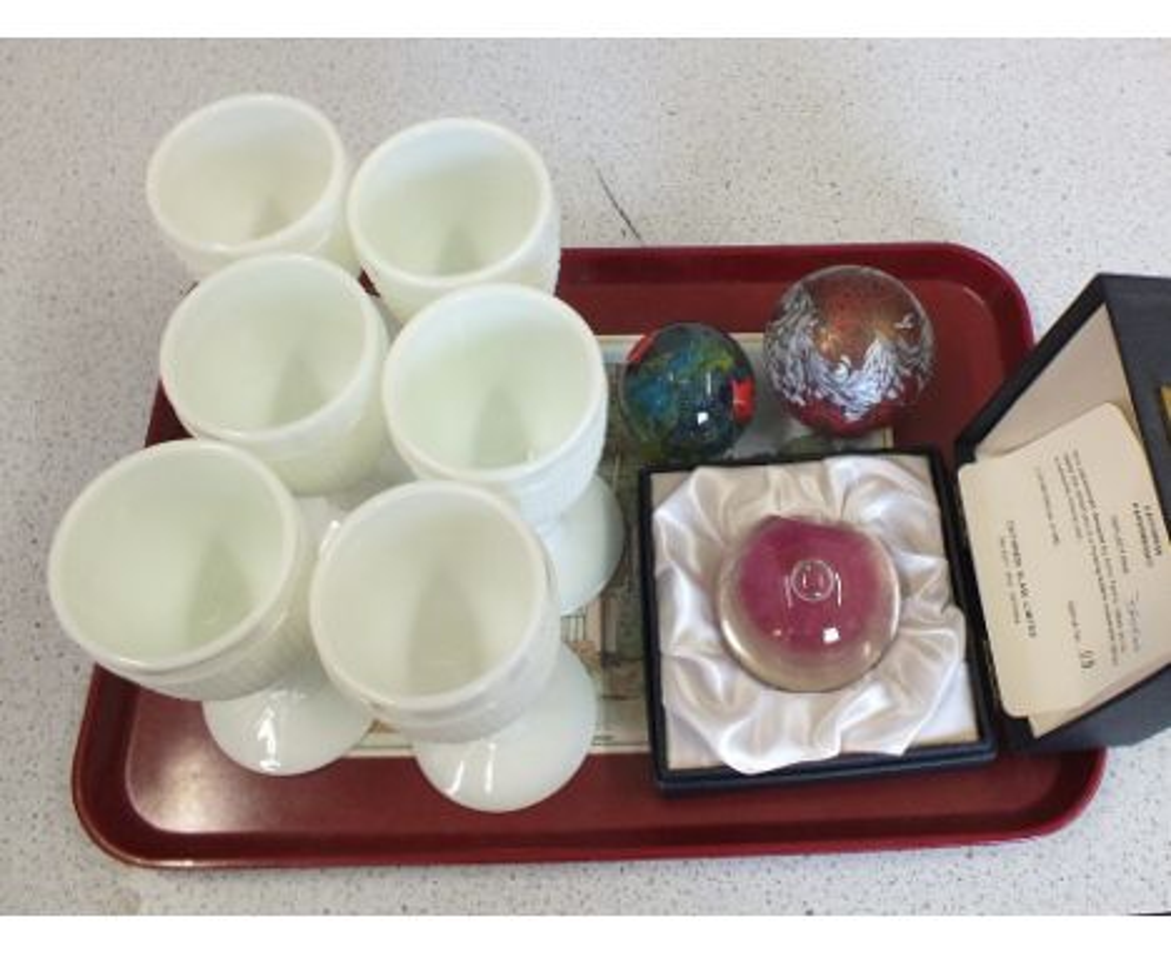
Which is larger in absolute terms, the white milk glass goblet near <203, 599> or the red serving tray? Use a full sentence.
Of the two objects, the white milk glass goblet near <203, 599> and the red serving tray, the larger is the red serving tray.
What's the minimum gripper opening that fits around the white milk glass goblet near <203, 599>? A rough figure will do. Use a full sentence.
The span of the white milk glass goblet near <203, 599> from edge to edge is 90 mm.
Would a 60 mm slot accommodate the pink glass paperweight near <809, 604> widthwise? Write 1 for yes and 0 for no.
0
Roughly how far is the pink glass paperweight near <809, 604> from the red serving tray near <606, 799> in the actual scene? A rough figure will do. Use a full sentence.
The pink glass paperweight near <809, 604> and the red serving tray near <606, 799> sit about 119 mm from each other.
